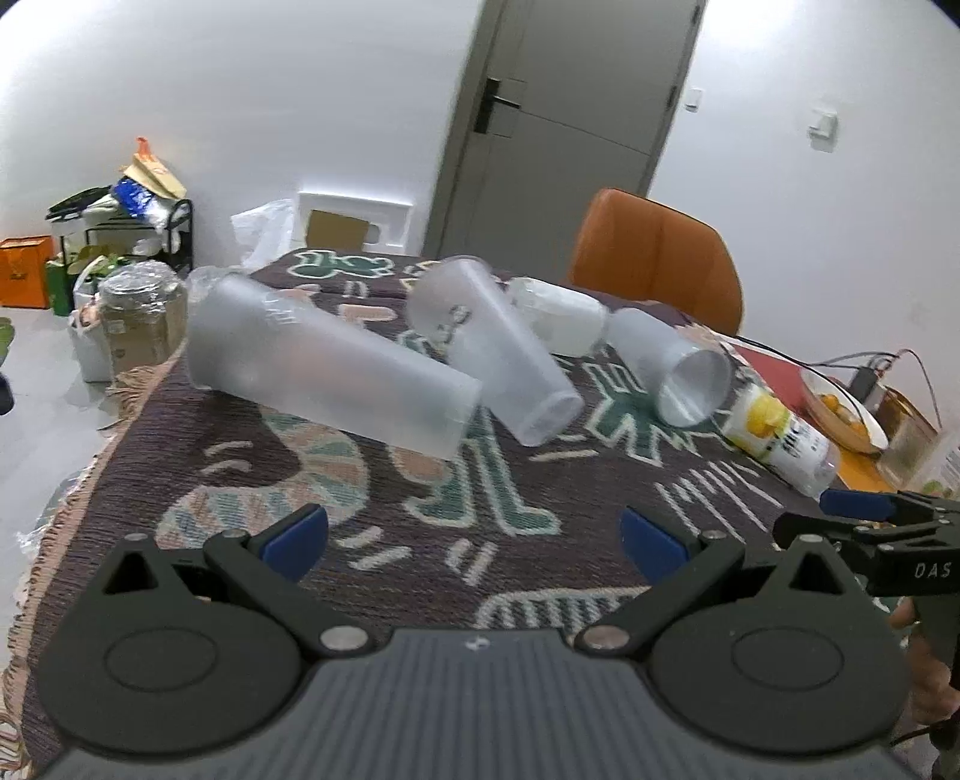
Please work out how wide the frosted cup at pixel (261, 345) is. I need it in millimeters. 65 mm
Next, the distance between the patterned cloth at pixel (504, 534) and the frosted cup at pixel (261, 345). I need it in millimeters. 181 mm
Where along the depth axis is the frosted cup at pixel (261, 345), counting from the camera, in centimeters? 24.2 cm
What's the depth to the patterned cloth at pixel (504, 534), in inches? 9.8 in
